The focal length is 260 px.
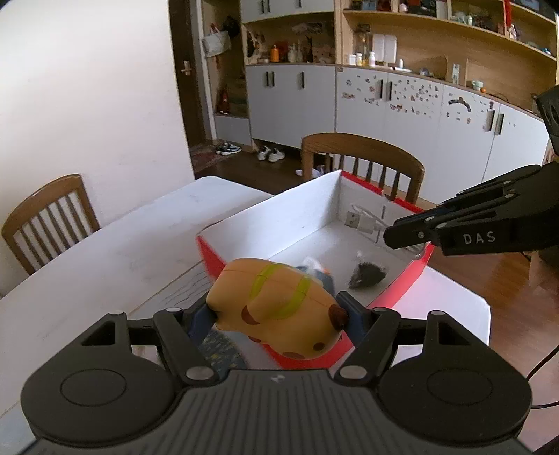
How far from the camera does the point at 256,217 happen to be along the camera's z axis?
0.383 m

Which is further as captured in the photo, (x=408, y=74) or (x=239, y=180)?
(x=239, y=180)

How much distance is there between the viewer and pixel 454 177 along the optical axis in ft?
5.029

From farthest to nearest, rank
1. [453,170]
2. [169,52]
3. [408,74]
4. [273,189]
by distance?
[273,189], [453,170], [408,74], [169,52]

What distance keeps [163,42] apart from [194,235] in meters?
1.094

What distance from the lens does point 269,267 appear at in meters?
0.129

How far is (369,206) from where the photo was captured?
16.91 inches

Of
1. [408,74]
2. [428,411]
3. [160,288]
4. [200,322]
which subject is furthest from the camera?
[408,74]

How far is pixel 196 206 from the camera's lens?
0.590 m

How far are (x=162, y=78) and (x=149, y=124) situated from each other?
0.245 m

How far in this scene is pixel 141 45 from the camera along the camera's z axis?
859 mm

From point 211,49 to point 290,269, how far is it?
3173 mm

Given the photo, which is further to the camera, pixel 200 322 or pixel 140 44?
pixel 140 44

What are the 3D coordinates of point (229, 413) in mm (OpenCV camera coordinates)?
(-10, 38, 46)

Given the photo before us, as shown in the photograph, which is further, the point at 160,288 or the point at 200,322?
the point at 160,288

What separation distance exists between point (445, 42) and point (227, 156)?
2470 millimetres

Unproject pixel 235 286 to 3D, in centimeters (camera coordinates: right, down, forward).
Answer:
(-2.0, 2.6, 12.3)

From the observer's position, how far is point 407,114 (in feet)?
5.049

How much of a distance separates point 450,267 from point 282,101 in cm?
195.0

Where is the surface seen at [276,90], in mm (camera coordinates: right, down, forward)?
(-12, -1317, 2162)

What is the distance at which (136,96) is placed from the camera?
0.977 meters

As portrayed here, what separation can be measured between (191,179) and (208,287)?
46.81 inches

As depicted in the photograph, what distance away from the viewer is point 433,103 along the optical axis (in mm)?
1372
